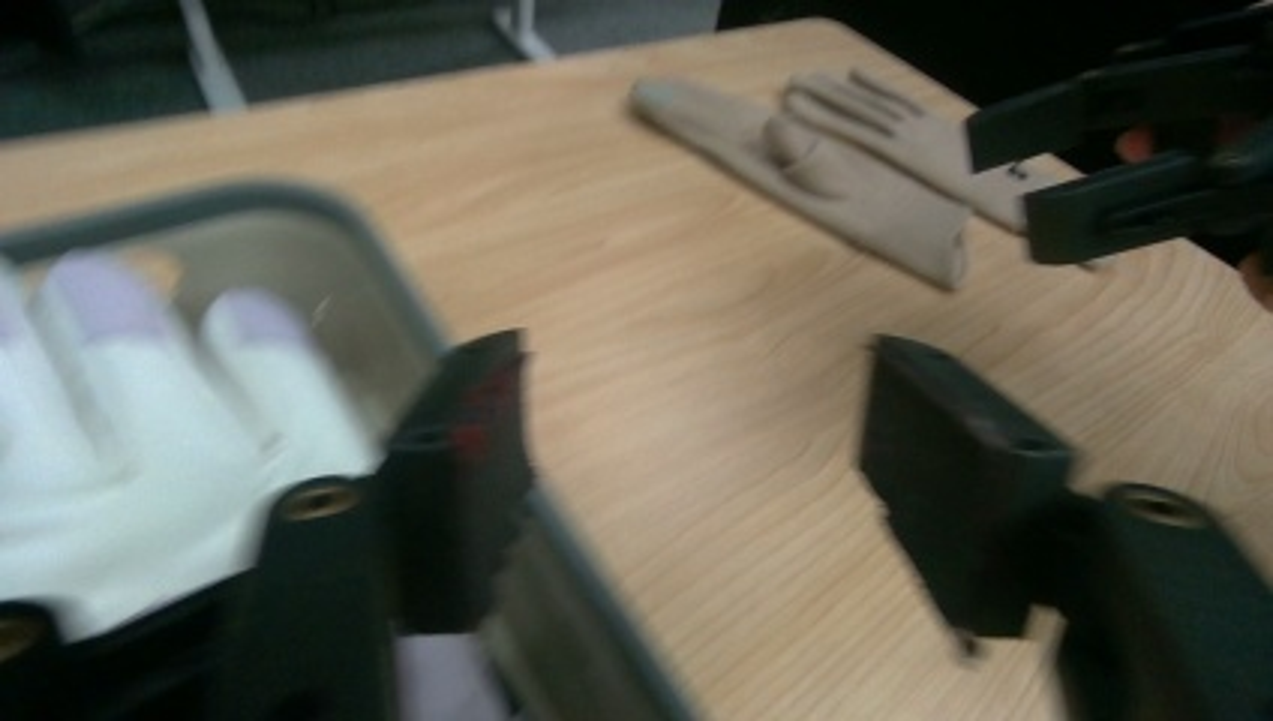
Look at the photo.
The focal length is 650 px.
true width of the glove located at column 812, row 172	47 millimeters.
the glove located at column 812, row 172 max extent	235 millimeters.
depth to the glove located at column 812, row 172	400 millimeters.
